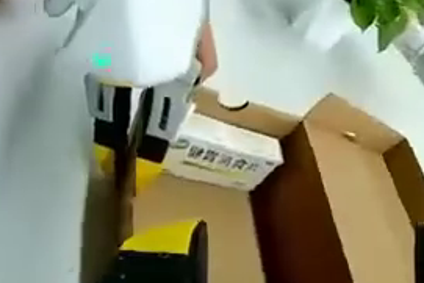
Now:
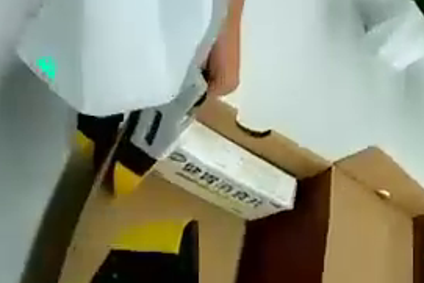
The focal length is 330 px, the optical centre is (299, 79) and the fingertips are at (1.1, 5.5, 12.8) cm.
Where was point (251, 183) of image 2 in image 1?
[245, 149]
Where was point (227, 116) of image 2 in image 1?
[211, 99]
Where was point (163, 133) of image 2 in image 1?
[174, 115]
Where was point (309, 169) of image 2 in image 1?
[285, 128]
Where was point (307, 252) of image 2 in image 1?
[309, 194]
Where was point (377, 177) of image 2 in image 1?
[341, 121]
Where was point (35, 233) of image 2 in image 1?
[80, 237]
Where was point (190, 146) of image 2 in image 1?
[189, 130]
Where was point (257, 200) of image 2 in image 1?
[254, 164]
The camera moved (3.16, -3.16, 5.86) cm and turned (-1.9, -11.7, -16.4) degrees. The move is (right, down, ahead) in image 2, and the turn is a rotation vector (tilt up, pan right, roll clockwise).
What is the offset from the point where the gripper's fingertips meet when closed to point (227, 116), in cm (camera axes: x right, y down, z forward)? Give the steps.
Match in image 1: (211, 99)
Lens distortion: small
Corrected for the turn = (211, 99) rotated by (1.9, 11.7, 16.4) degrees = (279, 72)
Shift in x = 279 - 227 = 52 px
Pixels from centre = 279 - 299 = -20 px
Depth = (focal length * move right - pixels from centre * move ahead) / shift = (330 * 3.16 - (-20) * 5.86) / 52 = (1042.8 - (-117.2)) / 52 = 1160 / 52 = 22.3 cm
Right of the camera = (x - centre x) * depth / focal length = (227 - 299) * 22.3 / 330 = -4.9 cm
Down from the camera = (y - centre y) * depth / focal length = (116 - 79) * 22.3 / 330 = 2.5 cm
Offset = (right, down, depth) - fingertips = (-4.9, 2.5, 22.3) - (1.1, 5.5, 12.8) = (-6.0, -3.0, 9.5) cm
Between the fingers? no
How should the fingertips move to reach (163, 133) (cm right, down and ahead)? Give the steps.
Match in image 1: (174, 115)
Lens distortion: significant, but it mostly cancels in the depth
Corrected for the turn = (174, 115) rotated by (1.9, 11.7, 16.4) degrees = (243, 77)
Shift in x = 243 - 163 = 80 px
Pixels from centre = 243 - 299 = -56 px
Depth = (focal length * move right - pixels from centre * move ahead) / shift = (330 * 3.16 - (-56) * 5.86) / 80 = (1042.8 - (-328.16)) / 80 = 1370.96 / 80 = 17.1 cm
Right of the camera ≈ -7.6 cm
Down from the camera ≈ 3.1 cm
Offset = (right, down, depth) - fingertips = (-7.6, 3.1, 17.1) - (1.1, 5.5, 12.8) = (-8.7, -2.4, 4.3) cm
Between the fingers? no
